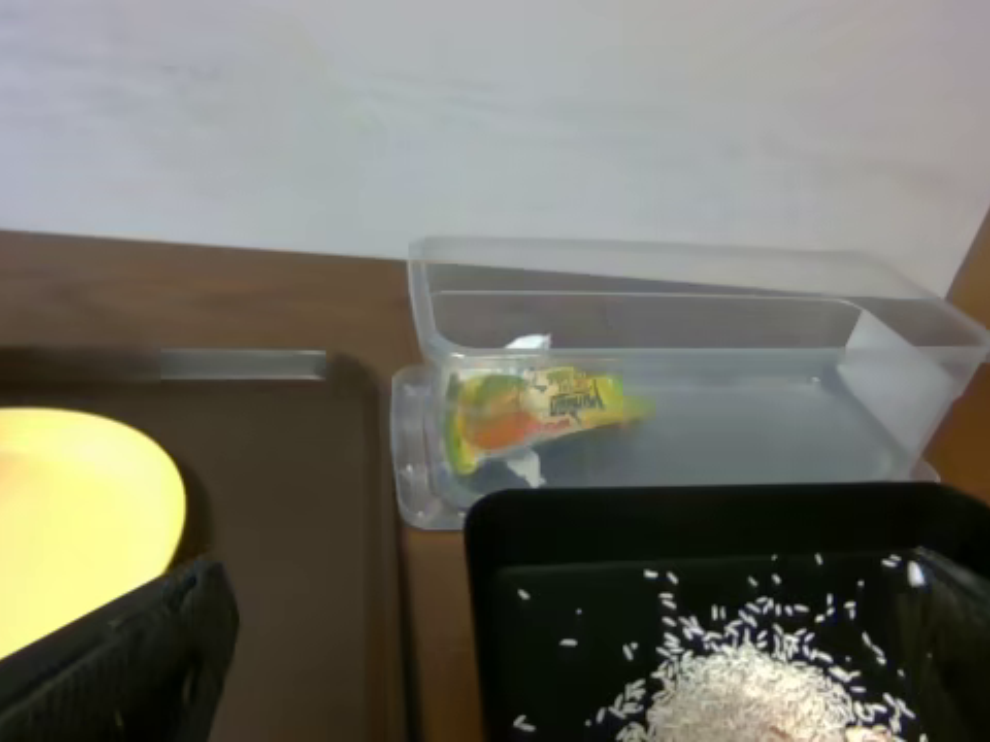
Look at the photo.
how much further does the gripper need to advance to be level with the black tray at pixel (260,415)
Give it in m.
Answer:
about 0.264 m
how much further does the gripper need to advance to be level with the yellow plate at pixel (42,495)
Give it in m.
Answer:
about 0.181 m
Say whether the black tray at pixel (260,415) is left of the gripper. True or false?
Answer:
true
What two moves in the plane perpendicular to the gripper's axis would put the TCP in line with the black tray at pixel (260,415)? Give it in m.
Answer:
left by 0.168 m, then down by 0.113 m
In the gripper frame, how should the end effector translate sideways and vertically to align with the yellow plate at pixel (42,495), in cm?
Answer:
left by 23.7 cm, then down by 11.0 cm
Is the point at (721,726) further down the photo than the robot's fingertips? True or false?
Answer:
true
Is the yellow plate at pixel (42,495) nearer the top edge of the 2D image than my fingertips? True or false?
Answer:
true
